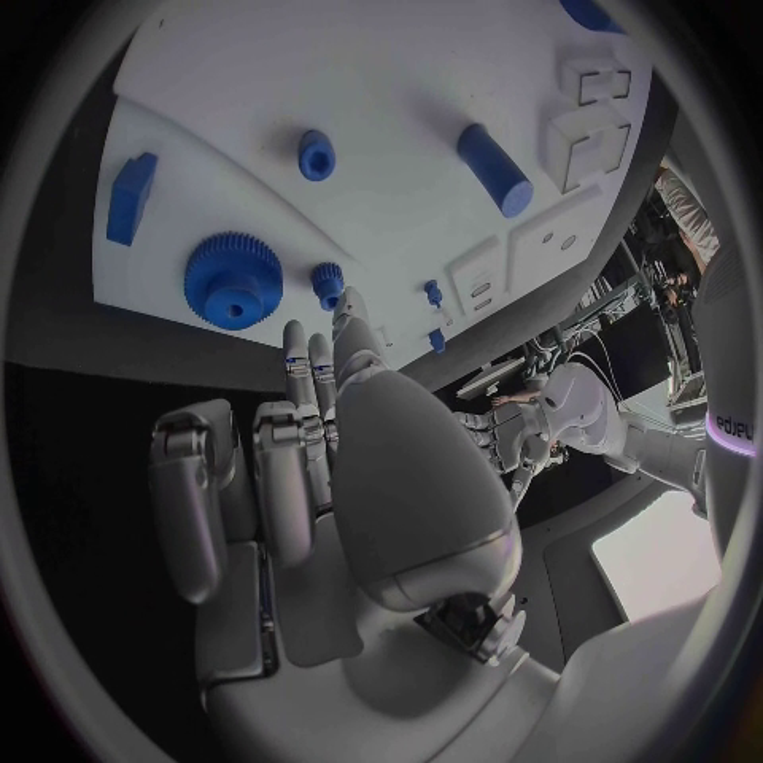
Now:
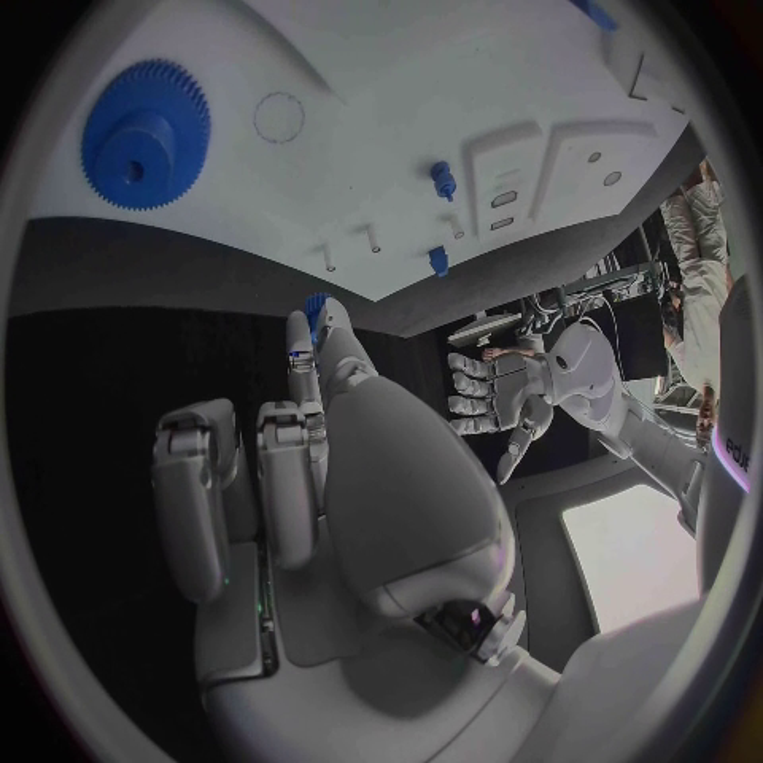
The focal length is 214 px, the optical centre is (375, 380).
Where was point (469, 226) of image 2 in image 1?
[458, 311]
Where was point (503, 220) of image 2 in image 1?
[483, 302]
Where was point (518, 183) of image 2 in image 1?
[490, 277]
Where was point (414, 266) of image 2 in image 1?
[418, 346]
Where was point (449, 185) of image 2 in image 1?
[437, 297]
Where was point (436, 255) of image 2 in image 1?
[434, 336]
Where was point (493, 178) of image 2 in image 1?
[469, 281]
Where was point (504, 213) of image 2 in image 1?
[483, 298]
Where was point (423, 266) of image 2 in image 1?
[425, 345]
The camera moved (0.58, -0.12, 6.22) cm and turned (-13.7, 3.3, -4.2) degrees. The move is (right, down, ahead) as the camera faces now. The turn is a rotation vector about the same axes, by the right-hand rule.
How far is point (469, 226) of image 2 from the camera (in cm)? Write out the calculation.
Same point in image 1: (458, 311)
Lens distortion: too large to triangulate
Depth ≈ 18.4 cm
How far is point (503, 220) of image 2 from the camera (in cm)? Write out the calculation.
Same point in image 1: (483, 302)
Lens distortion: too large to triangulate
Depth ≈ 16.4 cm
